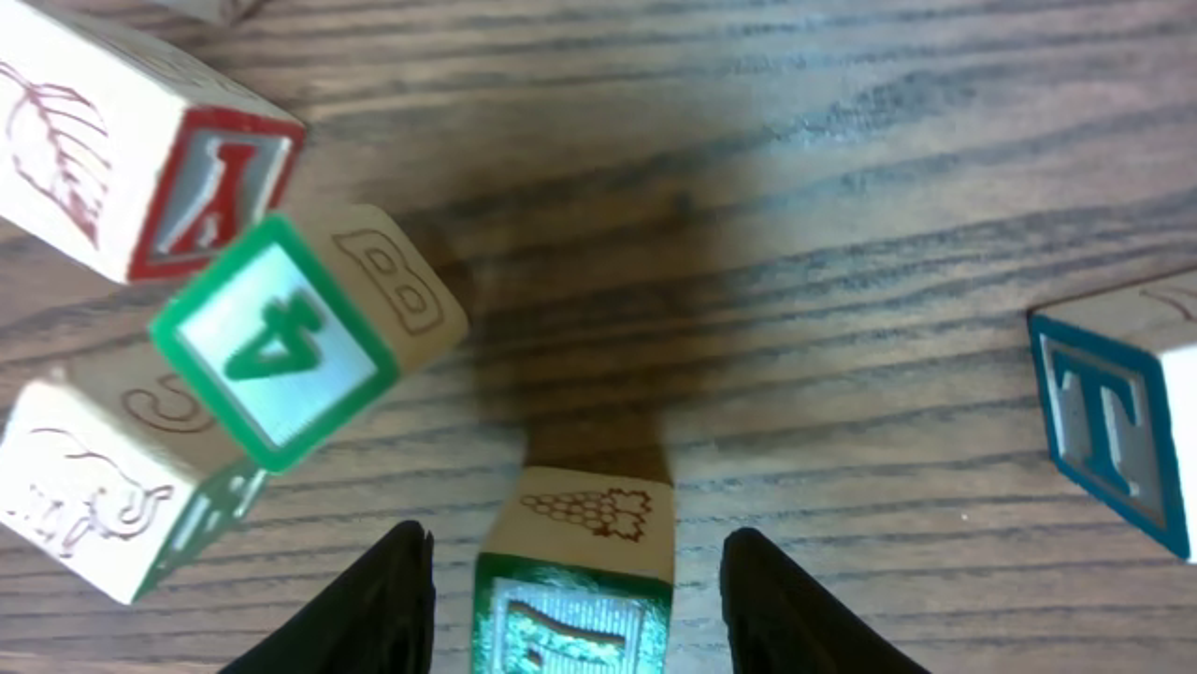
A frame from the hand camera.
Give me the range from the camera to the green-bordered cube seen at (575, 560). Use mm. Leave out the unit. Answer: 89
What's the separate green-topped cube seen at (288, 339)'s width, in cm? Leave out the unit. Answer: 2.9
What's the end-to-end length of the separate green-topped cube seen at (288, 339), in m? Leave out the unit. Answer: 0.041
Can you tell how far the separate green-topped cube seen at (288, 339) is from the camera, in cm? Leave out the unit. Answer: 8.6
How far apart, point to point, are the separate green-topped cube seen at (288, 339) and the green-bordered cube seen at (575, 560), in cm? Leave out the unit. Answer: 5.2
